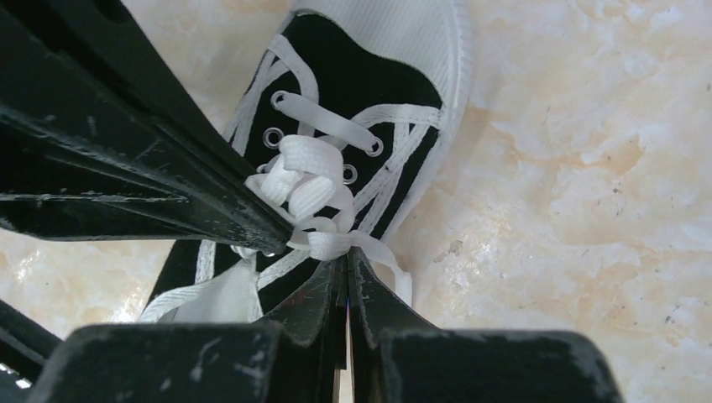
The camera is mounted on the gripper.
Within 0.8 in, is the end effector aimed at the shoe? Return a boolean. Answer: False
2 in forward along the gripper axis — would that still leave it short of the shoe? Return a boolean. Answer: False
